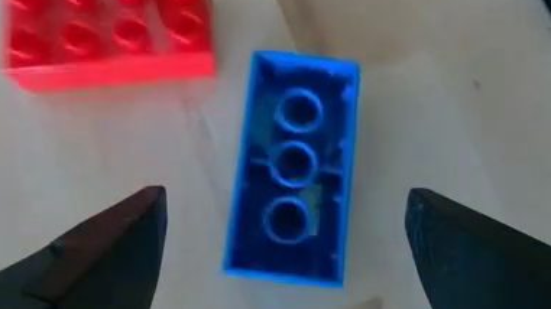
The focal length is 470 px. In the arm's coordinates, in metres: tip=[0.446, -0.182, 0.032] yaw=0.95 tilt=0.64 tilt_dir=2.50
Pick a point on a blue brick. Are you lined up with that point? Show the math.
Blue brick: at (292, 166)
Going straight down, the gripper lands at: (287, 222)
Error right in the picture ≈ 0.002 m
Error up in the picture ≈ 0.016 m
Picture right, in the arm's axes = (cos(yaw), sin(yaw)) = (cos(0.95), sin(0.95)) = (0.582, 0.813)
Picture up, in the arm's axes = (-sin(yaw), cos(yaw)) = (-0.813, 0.582)
Move = error right × picture right + error up × picture up = 0.002 × (0.582, 0.813) + 0.016 × (-0.813, 0.582) = (-0.012, 0.011) m
Goal = tip + move = (0.446, -0.182) + (-0.012, 0.011) = (0.434, -0.171) m
Length of the move = √((-0.012)² + 0.011²) = 0.016 m
Lined up (within 0.02 m)? 0.016 < 0.02, so yes
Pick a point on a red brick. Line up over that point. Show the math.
Red brick: at (109, 25)
Going straight down, the gripper lands at: (287, 222)
Error right in the picture ≈ -0.054 m
Error up in the picture ≈ 0.060 m
Picture right, in the arm's axes = (cos(yaw), sin(yaw)) = (cos(0.95), sin(0.95)) = (0.582, 0.813)
Picture up, in the arm's axes = (-sin(yaw), cos(yaw)) = (-0.813, 0.582)
Move = error right × picture right + error up × picture up = -0.054 × (0.582, 0.813) + 0.060 × (-0.813, 0.582) = (-0.080, -0.009) m
Goal = tip + move = (0.446, -0.182) + (-0.080, -0.009) = (0.366, -0.191) m
Length of the move = √((-0.080)² + (-0.009)²) = 0.081 m
Lined up before moving (within 0.02 m)? 0.081 ≥ 0.02, so no
